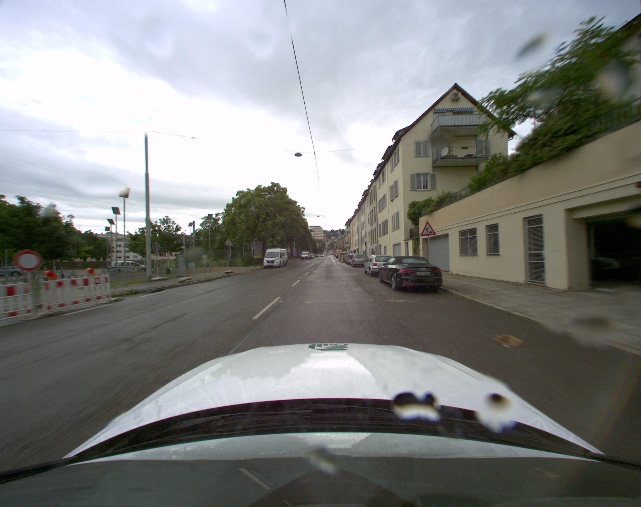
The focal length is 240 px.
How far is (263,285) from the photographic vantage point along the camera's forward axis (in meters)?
12.0

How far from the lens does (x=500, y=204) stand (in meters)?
10.4

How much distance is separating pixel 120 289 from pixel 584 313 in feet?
56.6

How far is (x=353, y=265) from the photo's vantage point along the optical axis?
93.6 ft

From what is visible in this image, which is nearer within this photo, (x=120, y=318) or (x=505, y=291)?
(x=120, y=318)

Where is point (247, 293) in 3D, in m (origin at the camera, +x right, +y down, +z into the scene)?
(-3.13, 1.67, 9.76)

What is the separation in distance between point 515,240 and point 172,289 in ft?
51.4

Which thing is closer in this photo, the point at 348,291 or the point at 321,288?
the point at 348,291

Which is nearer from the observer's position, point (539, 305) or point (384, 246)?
point (539, 305)

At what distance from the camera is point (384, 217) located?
105 ft

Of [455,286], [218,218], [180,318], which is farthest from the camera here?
[218,218]

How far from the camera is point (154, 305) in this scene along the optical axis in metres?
7.84

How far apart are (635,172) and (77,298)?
1634 centimetres

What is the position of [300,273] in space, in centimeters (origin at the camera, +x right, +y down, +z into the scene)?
(-196, 166, 1880)

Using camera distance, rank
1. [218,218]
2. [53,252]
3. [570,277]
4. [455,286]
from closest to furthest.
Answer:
1. [570,277]
2. [455,286]
3. [53,252]
4. [218,218]

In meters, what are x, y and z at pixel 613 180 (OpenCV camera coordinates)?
(7.47, -1.84, 6.22)

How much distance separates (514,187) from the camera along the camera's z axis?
9521 millimetres

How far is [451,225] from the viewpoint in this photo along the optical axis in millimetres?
14591

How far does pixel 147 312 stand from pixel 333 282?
7.76 m

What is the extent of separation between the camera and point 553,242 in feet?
26.1

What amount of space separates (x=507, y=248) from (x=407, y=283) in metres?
4.77

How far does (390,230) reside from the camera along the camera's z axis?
29.1m

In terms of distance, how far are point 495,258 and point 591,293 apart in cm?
410
